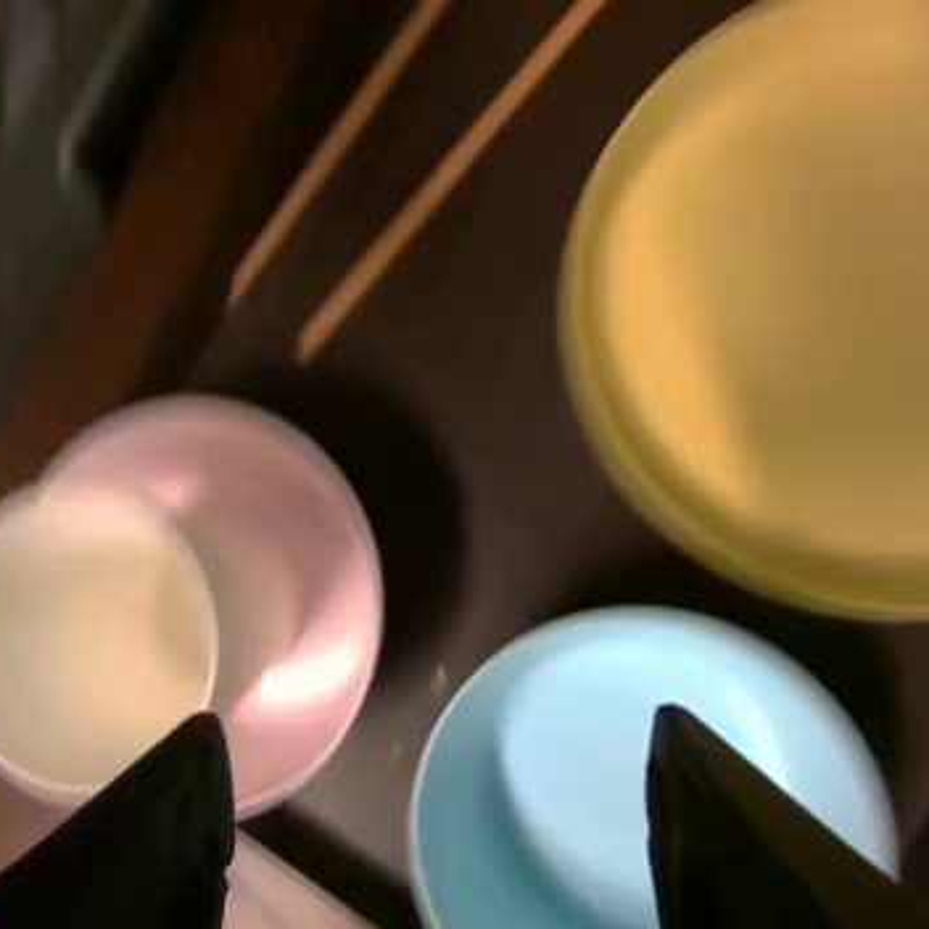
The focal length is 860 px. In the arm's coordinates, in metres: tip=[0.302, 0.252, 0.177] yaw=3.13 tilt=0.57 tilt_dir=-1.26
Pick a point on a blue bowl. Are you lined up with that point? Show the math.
Blue bowl: at (531, 880)
Where the gripper would land: (528, 652)
Error right in the image ≈ -0.002 m
Error up in the image ≈ -0.073 m
Image right, in the arm's axes = (cos(yaw), sin(yaw)) = (cos(3.13), sin(3.13)) = (-1.000, 0.012)
Image up, in the arm's axes = (-sin(yaw), cos(yaw)) = (-0.012, -1.000)
Move = error right × image right + error up × image up = -0.002 × (-1.000, 0.012) + (-0.073) × (-0.012, -1.000) = (0.003, 0.073) m
New position = tip + move = (0.302, 0.252) + (0.003, 0.073) = (0.305, 0.325) m
Length of the move = √(0.003² + 0.073²) = 0.073 m
Lined up (within 0.02 m)? 0.073 ≥ 0.02, so no
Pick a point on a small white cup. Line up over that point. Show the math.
Small white cup: at (80, 632)
Where the gripper would land: (528, 652)
Error right in the image ≈ -0.111 m
Error up in the image ≈ 0.006 m
Image right, in the arm's axes = (cos(yaw), sin(yaw)) = (cos(3.13), sin(3.13)) = (-1.000, 0.012)
Image up, in the arm's axes = (-sin(yaw), cos(yaw)) = (-0.012, -1.000)
Move = error right × image right + error up × image up = -0.111 × (-1.000, 0.012) + 0.006 × (-0.012, -1.000) = (0.111, -0.007) m
New position = tip + move = (0.302, 0.252) + (0.111, -0.007) = (0.413, 0.245) m
Length of the move = √(0.111² + (-0.007)²) = 0.111 m
Lined up before moving (within 0.02 m)? 0.111 ≥ 0.02, so no
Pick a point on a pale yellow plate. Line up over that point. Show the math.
Pale yellow plate: at (919, 302)
Where the gripper would land: (528, 652)
Error right in the image ≈ 0.116 m
Error up in the image ≈ 0.103 m
Image right, in the arm's axes = (cos(yaw), sin(yaw)) = (cos(3.13), sin(3.13)) = (-1.000, 0.012)
Image up, in the arm's axes = (-sin(yaw), cos(yaw)) = (-0.012, -1.000)
Move = error right × image right + error up × image up = 0.116 × (-1.000, 0.012) + 0.103 × (-0.012, -1.000) = (-0.117, -0.102) m
New position = tip + move = (0.302, 0.252) + (-0.117, -0.102) = (0.185, 0.150) m
Length of the move = √((-0.117)² + (-0.102)²) = 0.155 m
Lined up before moving (within 0.02 m)? 0.155 ≥ 0.02, so no
